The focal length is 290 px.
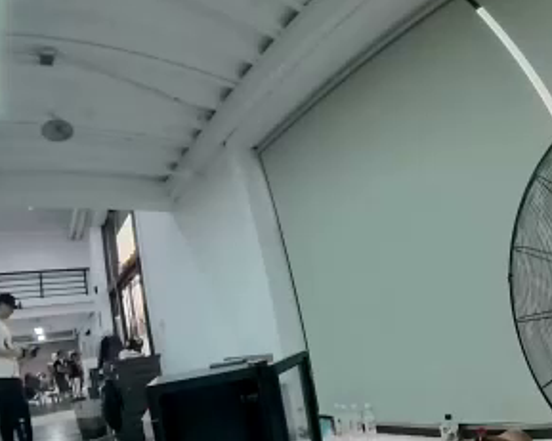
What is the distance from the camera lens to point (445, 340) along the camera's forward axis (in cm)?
140.4

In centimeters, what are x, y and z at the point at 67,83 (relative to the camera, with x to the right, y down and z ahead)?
(-140.3, -110.2, 176.2)

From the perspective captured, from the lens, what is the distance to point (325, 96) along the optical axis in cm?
220.1

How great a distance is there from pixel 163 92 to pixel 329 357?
2.390 m

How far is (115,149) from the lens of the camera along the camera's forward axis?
2603 mm

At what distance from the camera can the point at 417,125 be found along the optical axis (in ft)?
5.588

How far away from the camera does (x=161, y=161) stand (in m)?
3.049

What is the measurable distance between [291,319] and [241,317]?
0.459m

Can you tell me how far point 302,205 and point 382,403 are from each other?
57.77 inches

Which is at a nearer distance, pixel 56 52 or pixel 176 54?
pixel 56 52

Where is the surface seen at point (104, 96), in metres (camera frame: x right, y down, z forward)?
(-1.254, -1.046, 2.021)

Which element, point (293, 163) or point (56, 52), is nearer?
point (56, 52)

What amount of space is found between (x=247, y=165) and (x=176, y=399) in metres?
2.094

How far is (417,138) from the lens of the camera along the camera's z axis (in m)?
1.695

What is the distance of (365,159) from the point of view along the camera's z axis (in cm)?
192.5

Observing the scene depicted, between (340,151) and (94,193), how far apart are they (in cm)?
240.7

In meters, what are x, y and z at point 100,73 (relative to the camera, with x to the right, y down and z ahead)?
(-1.169, -1.138, 1.835)

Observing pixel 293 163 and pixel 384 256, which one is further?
pixel 293 163

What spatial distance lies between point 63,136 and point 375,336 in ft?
7.889

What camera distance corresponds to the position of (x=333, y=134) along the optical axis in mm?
2131

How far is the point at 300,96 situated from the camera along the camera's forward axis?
2.294 meters
